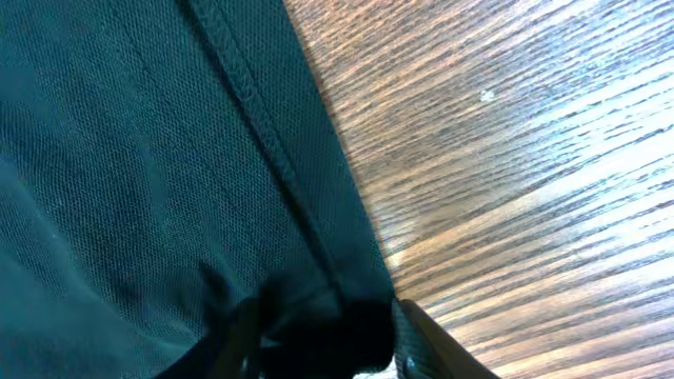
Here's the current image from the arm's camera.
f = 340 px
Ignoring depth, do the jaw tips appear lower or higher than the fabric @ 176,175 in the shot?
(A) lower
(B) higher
(A) lower
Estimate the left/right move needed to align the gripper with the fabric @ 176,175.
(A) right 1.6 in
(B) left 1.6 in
(B) left 1.6 in
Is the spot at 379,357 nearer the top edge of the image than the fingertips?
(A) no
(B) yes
(A) no
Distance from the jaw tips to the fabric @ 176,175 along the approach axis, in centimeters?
1.0 cm
